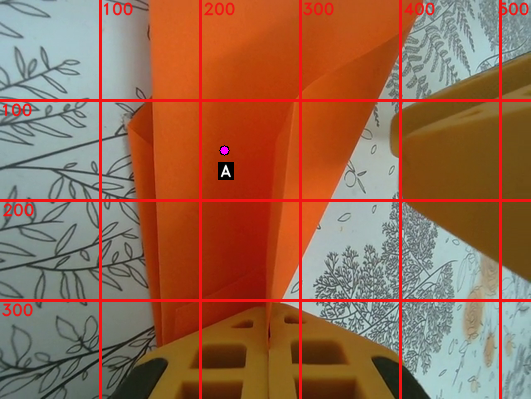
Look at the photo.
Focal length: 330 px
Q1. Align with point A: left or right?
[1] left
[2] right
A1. 1

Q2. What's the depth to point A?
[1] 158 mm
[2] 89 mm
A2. 2

